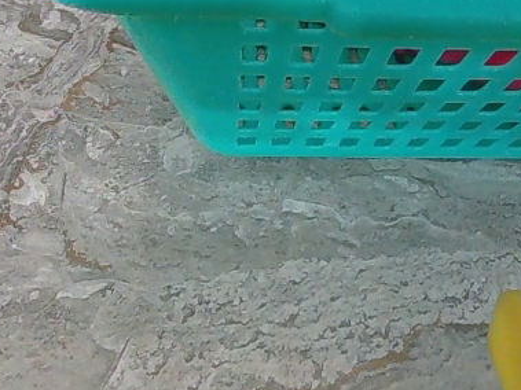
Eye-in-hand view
### Horizontally speaking, would a leftward step take the gripper away from the teal basket at (285,52)? (Y/N)
Y

### Can you tell me whether the gripper should move up or down in the image to get closer to the teal basket at (285,52)?
up

